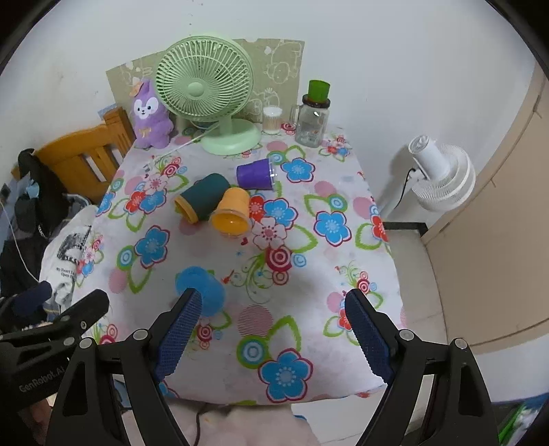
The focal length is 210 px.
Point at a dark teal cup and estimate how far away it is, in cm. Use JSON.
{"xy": [202, 201], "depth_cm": 38.5}
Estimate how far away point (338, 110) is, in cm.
57.9
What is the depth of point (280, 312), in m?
0.333
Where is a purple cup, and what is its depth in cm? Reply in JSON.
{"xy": [256, 177], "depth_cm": 41.7}
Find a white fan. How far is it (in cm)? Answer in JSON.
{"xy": [439, 175], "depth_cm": 54.4}
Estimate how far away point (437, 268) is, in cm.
111.4
